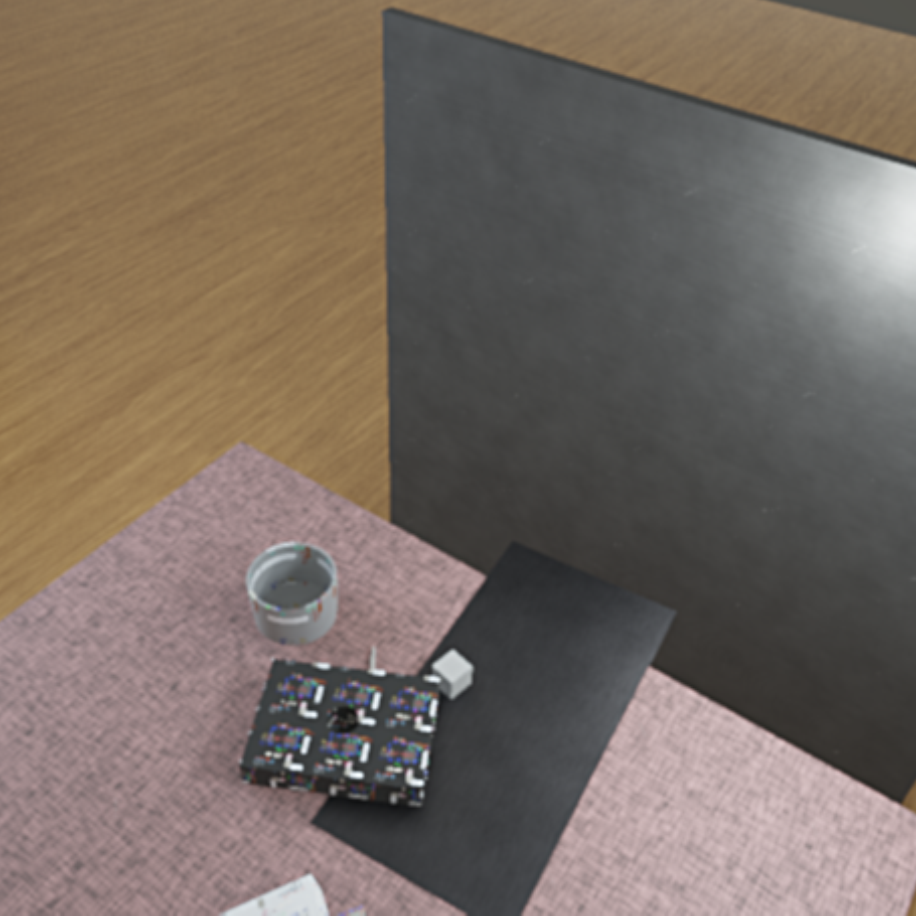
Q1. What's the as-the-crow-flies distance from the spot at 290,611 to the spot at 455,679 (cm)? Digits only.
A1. 20.2

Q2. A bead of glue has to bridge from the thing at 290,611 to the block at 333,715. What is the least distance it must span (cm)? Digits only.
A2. 4.3

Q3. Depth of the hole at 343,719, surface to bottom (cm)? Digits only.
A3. 2.1

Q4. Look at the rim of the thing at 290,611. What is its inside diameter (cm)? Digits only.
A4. 9.8

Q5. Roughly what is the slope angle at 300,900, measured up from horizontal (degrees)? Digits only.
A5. 11

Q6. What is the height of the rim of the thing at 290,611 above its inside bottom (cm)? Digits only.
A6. 6.6

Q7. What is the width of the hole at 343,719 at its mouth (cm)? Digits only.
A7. 3.4

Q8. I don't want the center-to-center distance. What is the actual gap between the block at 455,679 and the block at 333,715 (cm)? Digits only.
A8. 0.7

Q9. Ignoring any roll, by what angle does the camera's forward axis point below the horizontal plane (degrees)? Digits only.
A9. 43

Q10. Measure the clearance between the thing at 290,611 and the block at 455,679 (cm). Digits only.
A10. 14.3

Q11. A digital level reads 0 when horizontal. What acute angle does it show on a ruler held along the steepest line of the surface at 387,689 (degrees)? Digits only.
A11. 0

